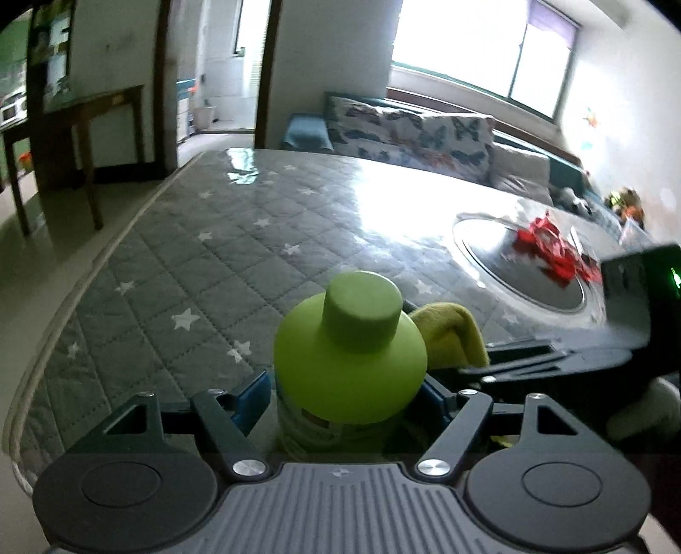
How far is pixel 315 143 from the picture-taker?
121.4 centimetres

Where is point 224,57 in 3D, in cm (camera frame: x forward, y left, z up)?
(289.9, 147.8, 305.9)

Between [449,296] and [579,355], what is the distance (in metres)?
0.191

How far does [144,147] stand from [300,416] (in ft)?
7.912

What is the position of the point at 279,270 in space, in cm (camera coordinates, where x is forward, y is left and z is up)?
(30.4, 6.0, 2.9)

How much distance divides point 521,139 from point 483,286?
260.6 centimetres

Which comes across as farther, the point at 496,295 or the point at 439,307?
the point at 496,295

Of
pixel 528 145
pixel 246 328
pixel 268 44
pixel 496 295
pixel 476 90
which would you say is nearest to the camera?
pixel 246 328

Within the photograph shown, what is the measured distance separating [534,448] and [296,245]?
31.3 centimetres

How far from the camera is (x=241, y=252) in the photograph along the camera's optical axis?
317mm

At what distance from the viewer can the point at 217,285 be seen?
0.896 ft

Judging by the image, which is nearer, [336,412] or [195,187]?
[336,412]

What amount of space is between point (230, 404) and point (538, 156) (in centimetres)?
245.1

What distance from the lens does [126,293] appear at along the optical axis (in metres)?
0.245

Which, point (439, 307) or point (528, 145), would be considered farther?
point (528, 145)

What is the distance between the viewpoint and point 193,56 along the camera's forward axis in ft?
8.605

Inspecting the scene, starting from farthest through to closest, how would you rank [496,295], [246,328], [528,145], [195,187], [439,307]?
[528,145] > [195,187] > [496,295] > [246,328] > [439,307]

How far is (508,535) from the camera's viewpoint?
0.038 metres

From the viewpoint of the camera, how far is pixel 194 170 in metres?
0.479

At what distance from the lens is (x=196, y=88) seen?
2.859 m

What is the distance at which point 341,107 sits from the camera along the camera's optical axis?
1.586m

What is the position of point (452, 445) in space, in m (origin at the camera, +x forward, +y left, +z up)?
(0.069, -0.027, -0.036)

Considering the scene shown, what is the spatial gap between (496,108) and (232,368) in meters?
3.068
